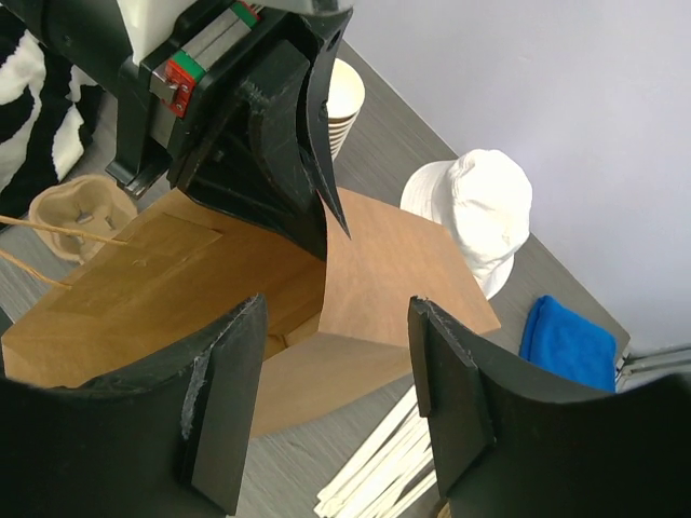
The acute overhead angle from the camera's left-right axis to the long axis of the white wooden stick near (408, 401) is 45 deg.
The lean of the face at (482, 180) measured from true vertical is 75 deg.
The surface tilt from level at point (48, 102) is 69 deg.
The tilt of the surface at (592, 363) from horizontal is 2 deg.
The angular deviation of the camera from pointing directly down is 29 deg.
